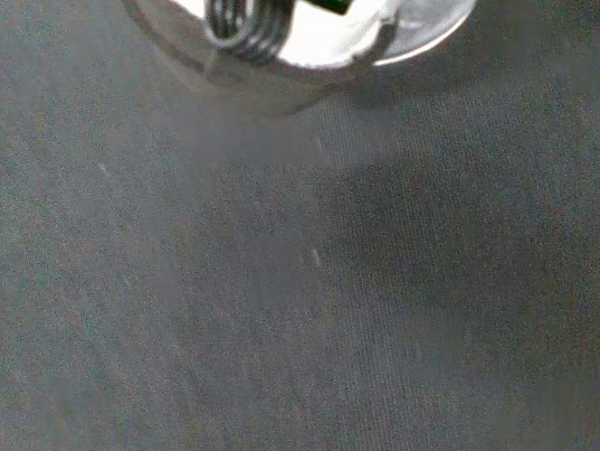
- Which is closer to where the photo was taken from, the cloth located at column 297, row 341 or pixel column 75, row 123?
- The cloth located at column 297, row 341
- Distance from pixel column 49, row 443 to the cloth located at column 297, row 341?
- 54mm
- Work out whether pixel column 27, row 178 or pixel column 153, row 344 is the more distant one.
- Pixel column 27, row 178
- Pixel column 296, row 150 — depth?
- 159mm
- I want to know how far pixel column 196, row 238 is from the camera.
- 155mm
